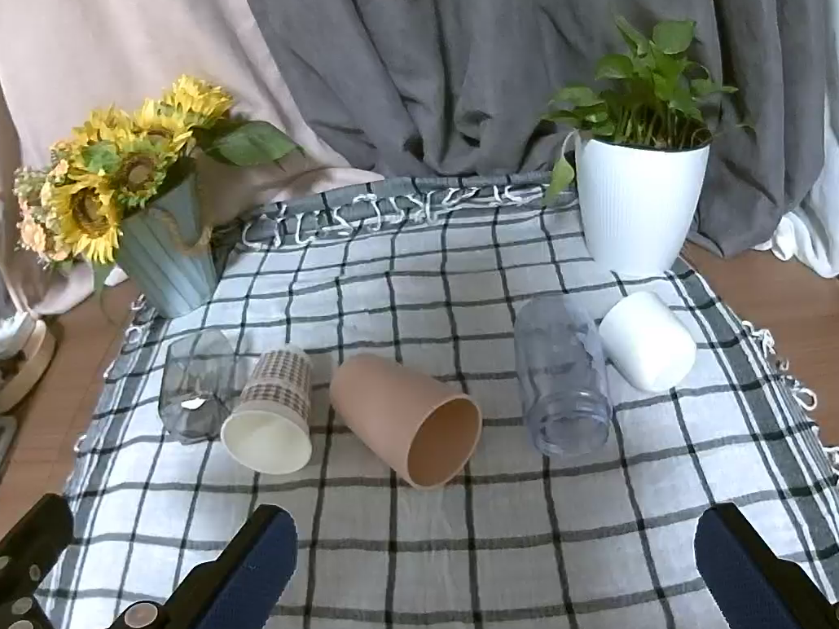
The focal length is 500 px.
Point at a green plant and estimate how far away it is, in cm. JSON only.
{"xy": [648, 94], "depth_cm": 41.2}
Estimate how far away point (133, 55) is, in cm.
42.1
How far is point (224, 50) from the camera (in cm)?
45.2
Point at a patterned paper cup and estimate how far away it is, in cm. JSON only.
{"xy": [268, 429], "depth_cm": 35.5}
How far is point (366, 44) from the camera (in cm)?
46.7
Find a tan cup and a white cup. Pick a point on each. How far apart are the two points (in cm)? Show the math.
Tan cup: pixel (417, 422), depth ~ 32.0 cm
White cup: pixel (648, 345), depth ~ 38.3 cm
Difference across the image ~ 17.9 cm
Depth difference = 38.3 - 32.0 = 6.3 cm
Distance = sqrt(difference across the image**2 + depth difference**2) = sqrt(17.9**2 + 6.3**2) = 19.0 cm
